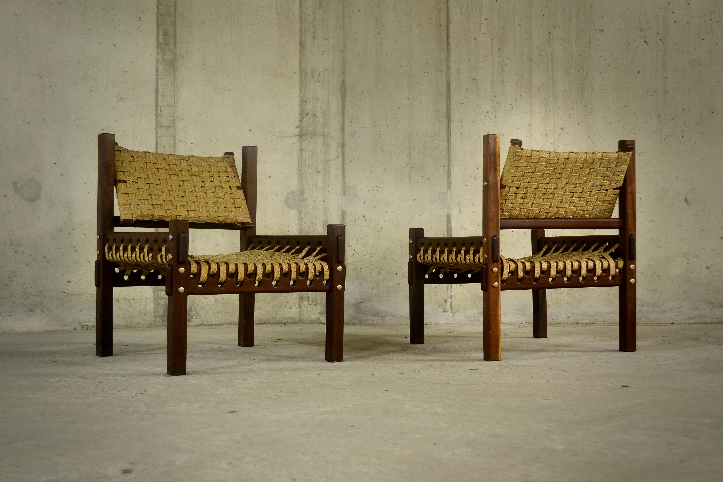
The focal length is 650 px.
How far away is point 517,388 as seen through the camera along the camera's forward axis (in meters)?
2.33

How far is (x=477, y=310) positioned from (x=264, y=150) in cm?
197

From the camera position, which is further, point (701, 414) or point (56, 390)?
point (56, 390)

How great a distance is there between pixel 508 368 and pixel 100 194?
2.17 m

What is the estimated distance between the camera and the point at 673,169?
486 centimetres

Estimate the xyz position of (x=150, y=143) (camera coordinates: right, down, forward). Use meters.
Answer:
(-1.47, -0.68, 4.50)

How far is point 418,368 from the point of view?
2803mm

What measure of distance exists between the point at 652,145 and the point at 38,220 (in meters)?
4.40

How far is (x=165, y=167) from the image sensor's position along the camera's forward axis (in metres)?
3.47

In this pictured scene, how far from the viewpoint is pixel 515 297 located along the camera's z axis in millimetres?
4852

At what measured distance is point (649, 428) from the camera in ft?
5.82

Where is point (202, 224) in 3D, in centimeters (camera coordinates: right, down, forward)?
(-86, -9, 352)

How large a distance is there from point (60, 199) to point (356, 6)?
99.1 inches

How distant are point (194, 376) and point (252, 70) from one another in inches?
109

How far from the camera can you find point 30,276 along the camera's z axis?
13.8ft

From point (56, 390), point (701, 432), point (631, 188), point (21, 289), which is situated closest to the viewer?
point (701, 432)

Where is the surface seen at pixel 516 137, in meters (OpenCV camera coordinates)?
(1.16, -0.77, 4.83)

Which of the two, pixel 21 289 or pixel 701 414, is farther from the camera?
pixel 21 289

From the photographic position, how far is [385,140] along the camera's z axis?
480 cm

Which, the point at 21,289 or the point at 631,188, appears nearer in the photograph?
the point at 631,188

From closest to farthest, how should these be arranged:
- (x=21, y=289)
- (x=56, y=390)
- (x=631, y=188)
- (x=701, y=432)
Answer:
(x=701, y=432)
(x=56, y=390)
(x=631, y=188)
(x=21, y=289)

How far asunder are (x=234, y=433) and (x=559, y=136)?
3870mm

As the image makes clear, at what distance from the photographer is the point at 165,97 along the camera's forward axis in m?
4.54
